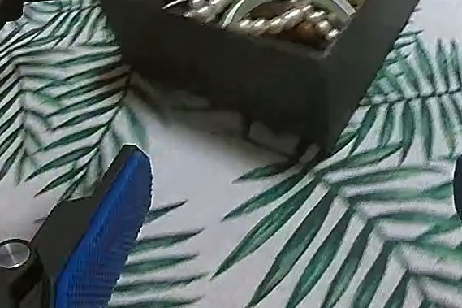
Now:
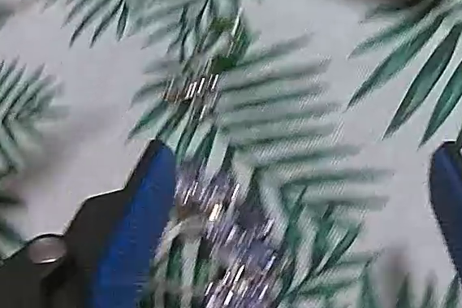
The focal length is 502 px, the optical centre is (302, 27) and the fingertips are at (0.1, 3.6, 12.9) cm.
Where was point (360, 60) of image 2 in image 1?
[232, 225]
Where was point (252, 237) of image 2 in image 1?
out of view
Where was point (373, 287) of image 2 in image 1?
out of view
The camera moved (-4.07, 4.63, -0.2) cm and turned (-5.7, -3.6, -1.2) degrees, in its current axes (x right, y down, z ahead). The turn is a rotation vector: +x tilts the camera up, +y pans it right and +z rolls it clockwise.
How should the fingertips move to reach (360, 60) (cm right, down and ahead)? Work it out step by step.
Match in image 1: (232, 225)
Lens distortion: too large to triangulate
Depth ≈ 19.5 cm
Right of the camera = (x - centre x) × depth / focal length = (360 - 302) × 19.5 / 502 = 2.3 cm
Down from the camera = (y - centre y) × depth / focal length = (60 - 27) × 19.5 / 502 = 1.3 cm
Offset = (right, down, depth) - fingertips = (2.3, 1.3, 19.5) - (0.1, 3.6, 12.9) = (2.2, -2.3, 6.6) cm
Between the fingers? no
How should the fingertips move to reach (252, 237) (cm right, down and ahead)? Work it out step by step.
Match in image 1: out of view, so can't triangulate
Depth ≈ 15.0 cm
Right of the camera ≈ -1.6 cm
Down from the camera ≈ 6.7 cm
Offset = (right, down, depth) - fingertips = (-1.6, 6.7, 15.0) - (0.1, 3.6, 12.9) = (-1.7, 3.1, 2.1) cm
Between the fingers? no
